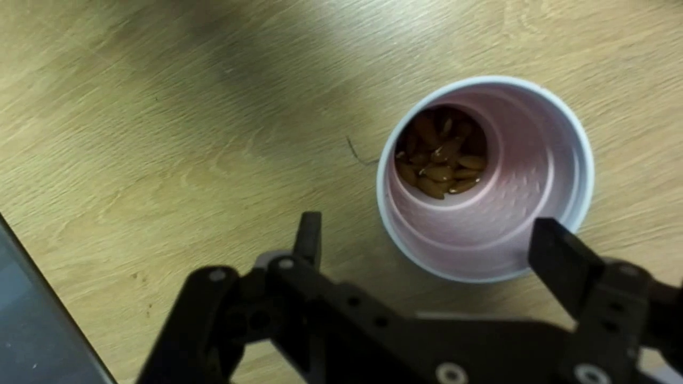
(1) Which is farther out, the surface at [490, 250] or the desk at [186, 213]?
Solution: The desk at [186, 213].
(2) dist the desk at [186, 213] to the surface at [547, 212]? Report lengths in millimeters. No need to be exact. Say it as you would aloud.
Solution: Two hundred sixty-three millimetres.
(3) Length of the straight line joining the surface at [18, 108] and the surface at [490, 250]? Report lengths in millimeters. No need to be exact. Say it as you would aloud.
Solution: Three hundred sixty-two millimetres.
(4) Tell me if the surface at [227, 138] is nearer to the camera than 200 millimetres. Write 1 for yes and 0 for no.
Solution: 0
